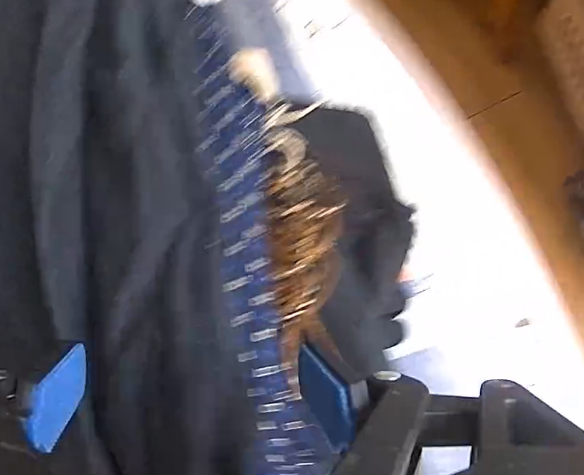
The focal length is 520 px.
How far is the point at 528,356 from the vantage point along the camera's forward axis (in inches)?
6.85

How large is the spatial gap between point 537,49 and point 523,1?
0.383ft

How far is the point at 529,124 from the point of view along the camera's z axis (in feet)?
2.907

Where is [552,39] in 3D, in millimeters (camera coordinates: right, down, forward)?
(499, -353, 832)

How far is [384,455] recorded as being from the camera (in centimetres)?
7.1

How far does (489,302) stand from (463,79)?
2.836 ft

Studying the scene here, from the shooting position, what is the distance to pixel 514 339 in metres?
0.177

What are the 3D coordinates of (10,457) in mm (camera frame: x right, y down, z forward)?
(-38, 31, 60)

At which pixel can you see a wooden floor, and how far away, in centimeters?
(513,147), 88.9 centimeters

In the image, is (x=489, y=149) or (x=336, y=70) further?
(x=489, y=149)

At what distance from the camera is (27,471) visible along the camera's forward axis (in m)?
0.058

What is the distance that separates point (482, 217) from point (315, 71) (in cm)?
9.8

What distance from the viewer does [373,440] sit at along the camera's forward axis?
0.247 feet

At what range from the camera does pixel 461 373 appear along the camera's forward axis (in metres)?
0.181

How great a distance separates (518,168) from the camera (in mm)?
880

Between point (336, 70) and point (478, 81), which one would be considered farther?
point (478, 81)

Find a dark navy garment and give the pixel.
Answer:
(29, 147)

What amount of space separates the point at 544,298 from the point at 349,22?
0.478ft
